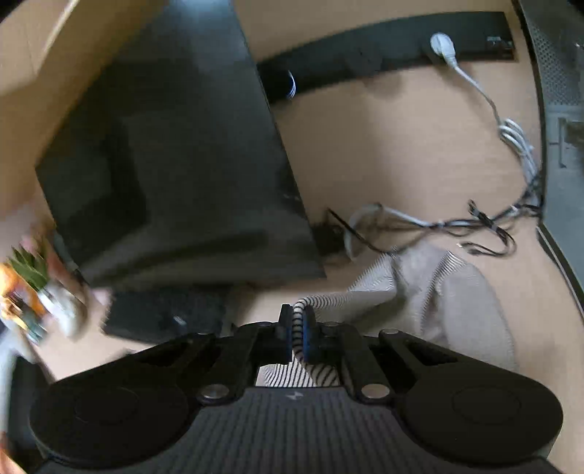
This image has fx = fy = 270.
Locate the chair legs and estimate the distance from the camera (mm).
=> I don't see any chair legs in this image.
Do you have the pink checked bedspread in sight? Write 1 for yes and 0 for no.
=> 0
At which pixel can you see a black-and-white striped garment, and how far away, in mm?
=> (438, 288), 301 mm
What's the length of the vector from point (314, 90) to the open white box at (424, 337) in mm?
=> No open white box in view, so I can't say.
